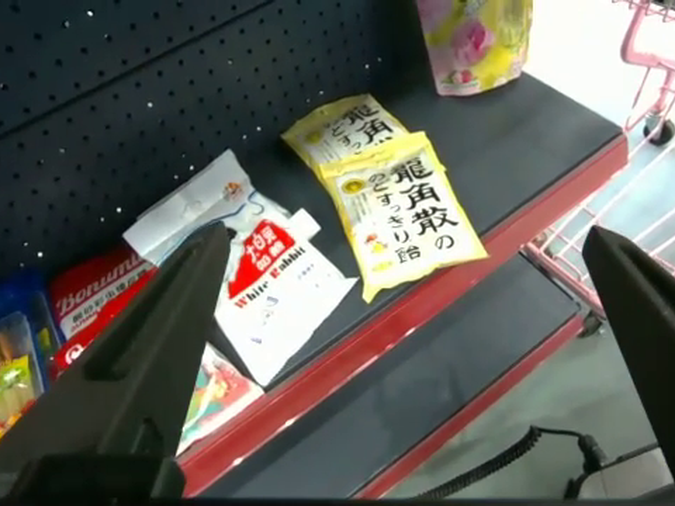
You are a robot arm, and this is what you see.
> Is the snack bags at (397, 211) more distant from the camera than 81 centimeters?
no
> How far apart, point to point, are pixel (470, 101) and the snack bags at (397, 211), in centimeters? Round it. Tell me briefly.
About 23 centimeters apart.
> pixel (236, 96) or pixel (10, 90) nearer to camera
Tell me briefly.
Closer: pixel (10, 90)
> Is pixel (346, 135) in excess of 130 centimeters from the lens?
no
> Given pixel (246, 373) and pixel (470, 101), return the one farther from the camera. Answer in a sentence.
Pixel (470, 101), it's more distant.
